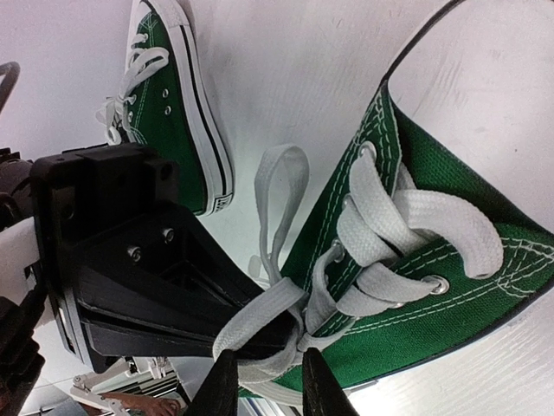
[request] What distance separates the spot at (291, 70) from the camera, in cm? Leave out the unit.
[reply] 16.1
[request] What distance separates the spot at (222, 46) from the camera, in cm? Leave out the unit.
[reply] 21.3
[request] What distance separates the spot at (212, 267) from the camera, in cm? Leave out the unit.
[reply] 12.4
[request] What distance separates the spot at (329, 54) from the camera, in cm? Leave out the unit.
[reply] 13.7
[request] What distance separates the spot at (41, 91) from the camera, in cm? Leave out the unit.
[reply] 44.8
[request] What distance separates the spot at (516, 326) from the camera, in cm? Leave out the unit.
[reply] 8.5
